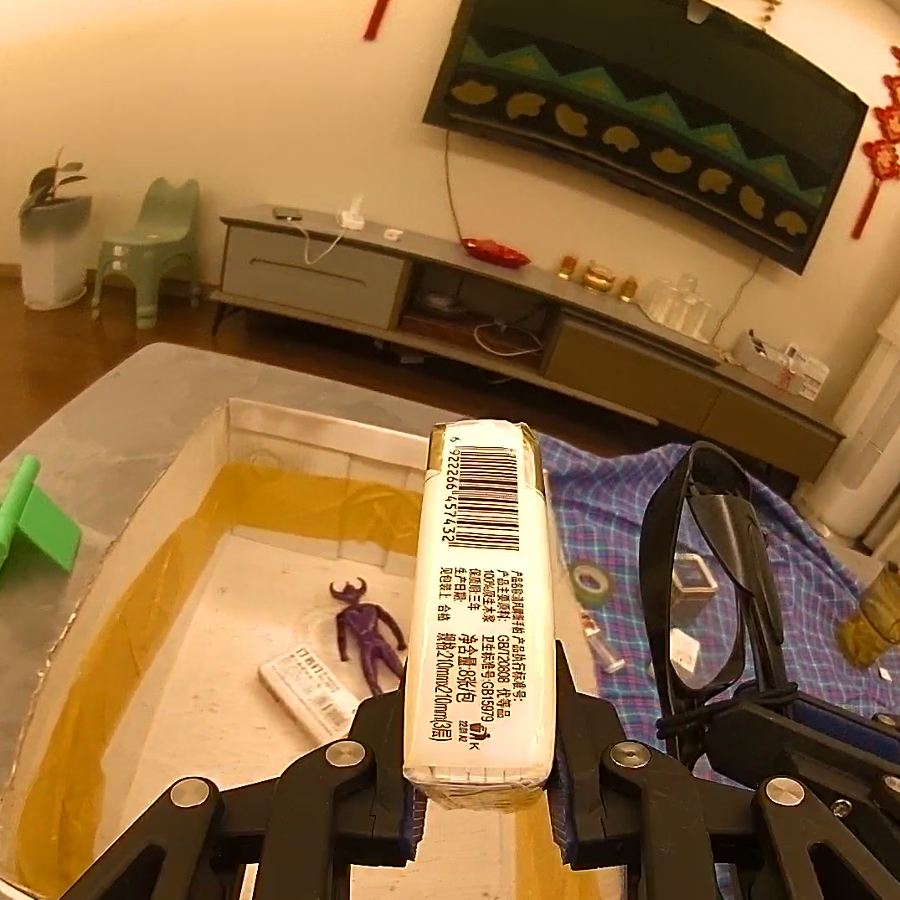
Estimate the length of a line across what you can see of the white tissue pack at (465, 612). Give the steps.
Actual size ≈ 2.4 cm
Endpoints: (412, 613), (553, 612)
Size in pixels = sqrt((553 - 412)^2 + (613 - 612)^2) = 141 px
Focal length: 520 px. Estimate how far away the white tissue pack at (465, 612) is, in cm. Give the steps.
Distance = focal length * actual size / size in pixels = 520 * 2.4 / 141 = 8.9 cm
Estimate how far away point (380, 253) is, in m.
1.345
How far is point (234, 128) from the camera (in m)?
1.292
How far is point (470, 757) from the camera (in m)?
0.071
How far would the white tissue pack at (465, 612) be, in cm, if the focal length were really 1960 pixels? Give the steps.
Distance = focal length * actual size / size in pixels = 1960 * 2.4 / 141 = 33.4 cm
